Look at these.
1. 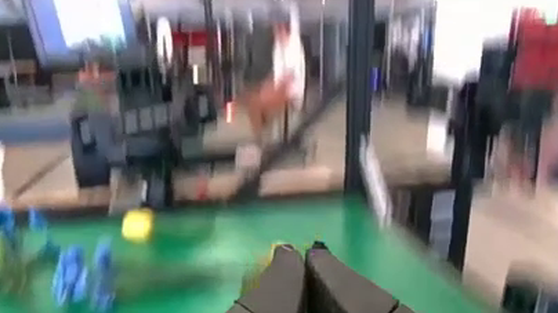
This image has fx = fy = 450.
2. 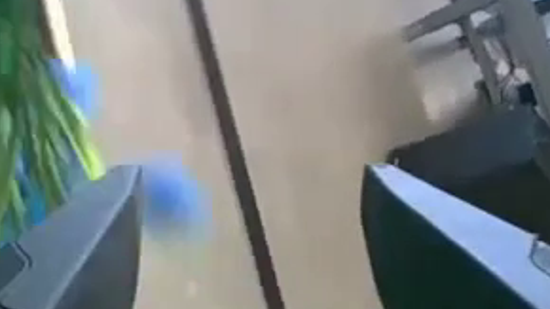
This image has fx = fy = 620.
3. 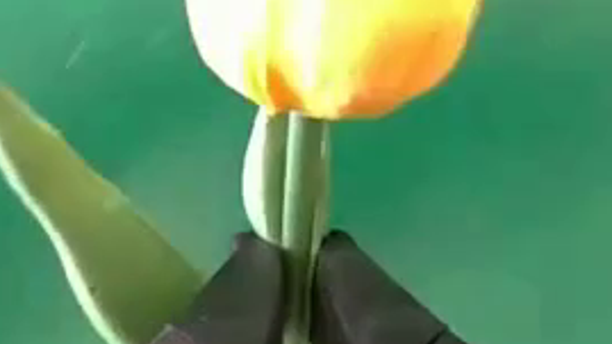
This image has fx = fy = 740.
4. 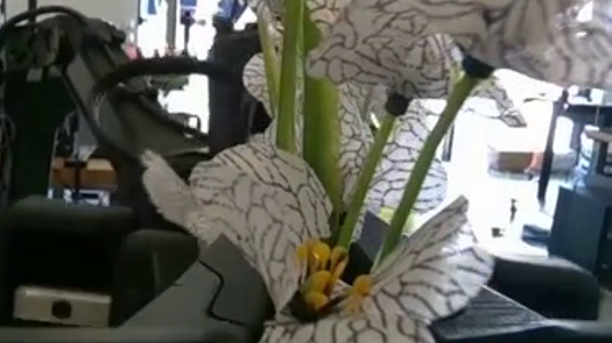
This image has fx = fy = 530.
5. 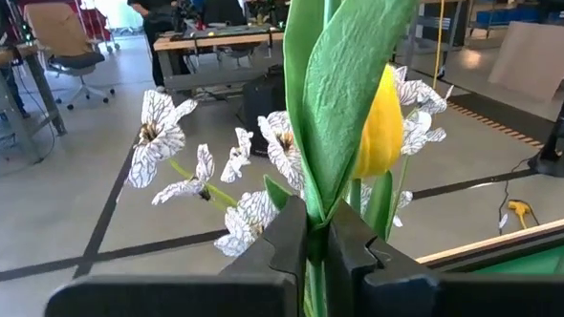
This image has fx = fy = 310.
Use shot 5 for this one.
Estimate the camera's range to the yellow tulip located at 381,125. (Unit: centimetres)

Roughly 12.0 cm.

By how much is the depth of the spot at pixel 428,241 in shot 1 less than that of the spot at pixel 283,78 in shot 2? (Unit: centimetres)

123.7 cm.

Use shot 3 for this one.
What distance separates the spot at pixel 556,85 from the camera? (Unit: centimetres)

Roughly 14.2 cm.

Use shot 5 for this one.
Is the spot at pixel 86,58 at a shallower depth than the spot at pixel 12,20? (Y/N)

N.

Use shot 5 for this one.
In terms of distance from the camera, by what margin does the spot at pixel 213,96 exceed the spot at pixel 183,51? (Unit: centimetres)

Roughly 53.3 cm.

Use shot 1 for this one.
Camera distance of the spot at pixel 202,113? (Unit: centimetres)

Roughly 62.1 cm.

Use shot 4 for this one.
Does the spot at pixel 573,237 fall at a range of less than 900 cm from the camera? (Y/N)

Y.

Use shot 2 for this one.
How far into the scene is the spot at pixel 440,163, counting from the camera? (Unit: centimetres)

Roughly 225.0 cm.

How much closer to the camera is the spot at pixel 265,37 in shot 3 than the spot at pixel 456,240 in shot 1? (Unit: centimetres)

81.0 cm.

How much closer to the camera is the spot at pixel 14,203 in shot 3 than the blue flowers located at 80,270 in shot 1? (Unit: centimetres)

32.4 cm.

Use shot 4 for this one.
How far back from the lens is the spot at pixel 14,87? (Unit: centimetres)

Roughly 42.8 cm.

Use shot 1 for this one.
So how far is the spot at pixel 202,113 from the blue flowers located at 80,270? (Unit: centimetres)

Roughly 26.0 cm.

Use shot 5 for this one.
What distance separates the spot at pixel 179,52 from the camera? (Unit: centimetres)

Roughly 257.4 cm.

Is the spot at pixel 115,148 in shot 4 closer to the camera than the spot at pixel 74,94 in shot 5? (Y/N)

Y.

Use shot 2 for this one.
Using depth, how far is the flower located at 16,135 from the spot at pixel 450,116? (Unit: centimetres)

Roughly 277.0 cm.

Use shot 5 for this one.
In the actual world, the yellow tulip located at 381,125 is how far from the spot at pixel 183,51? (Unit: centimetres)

Roughly 274.5 cm.

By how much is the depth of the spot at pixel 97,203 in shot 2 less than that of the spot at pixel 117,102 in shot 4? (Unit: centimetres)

26.0 cm.

